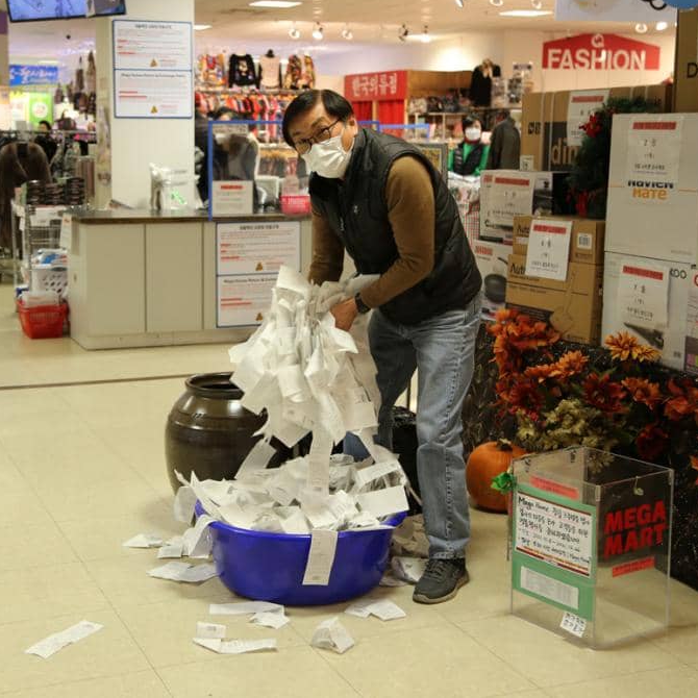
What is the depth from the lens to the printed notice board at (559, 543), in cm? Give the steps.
Edge pixels: (521, 483), (592, 620)
Actual size across the line of sight: about 42.6 cm
Apparent size = sqrt((592 - 521)^2 + (620 - 483)^2) = 154 px
Focal length: about 1130 px
Depth = focal length * actual size / apparent size = 1130 * 42.6 / 154 = 312.6 cm
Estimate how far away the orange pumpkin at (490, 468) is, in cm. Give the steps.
Edge pixels: (495, 440), (495, 513)
Actual size across the line of sight: about 26.9 cm
Apparent size = 513 - 440 = 73 px
Depth = focal length * actual size / apparent size = 1130 * 26.9 / 73 = 416.4 cm
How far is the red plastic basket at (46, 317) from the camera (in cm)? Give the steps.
Edge pixels: (18, 319), (68, 319)
Actual size across the line of sight: about 34.2 cm
Apparent size = 68 - 18 = 50 px
Depth = focal length * actual size / apparent size = 1130 * 34.2 / 50 = 772.9 cm
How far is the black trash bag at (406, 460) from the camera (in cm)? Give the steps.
Edge pixels: (402, 406), (408, 514)
Actual size across the line of sight: about 39.4 cm
Apparent size = sqrt((408 - 402)^2 + (514 - 406)^2) = 108 px
Depth = focal length * actual size / apparent size = 1130 * 39.4 / 108 = 412.2 cm
